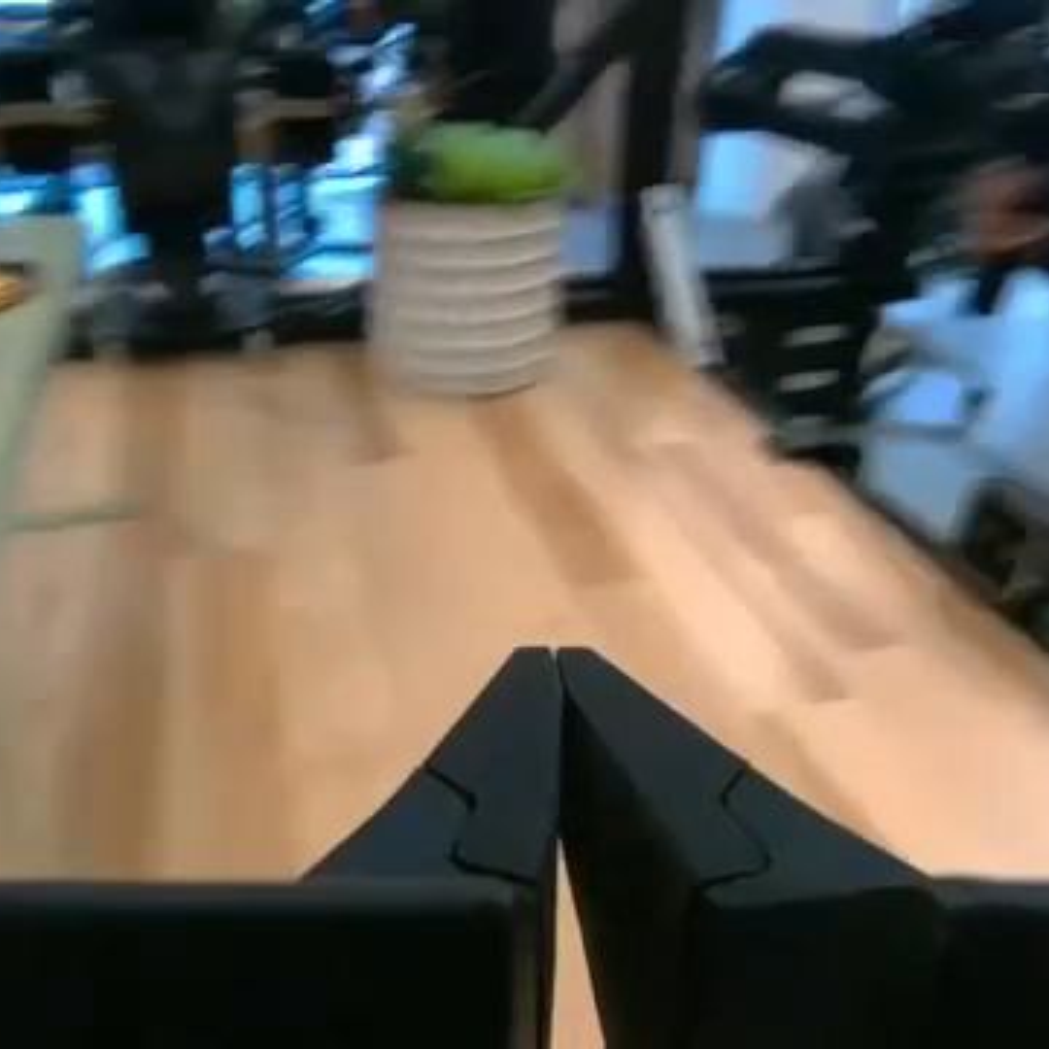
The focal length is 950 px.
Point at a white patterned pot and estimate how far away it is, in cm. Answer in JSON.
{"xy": [470, 257], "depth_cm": 60.0}
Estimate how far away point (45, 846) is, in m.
0.31
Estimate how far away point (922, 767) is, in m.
0.35
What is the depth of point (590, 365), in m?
0.71
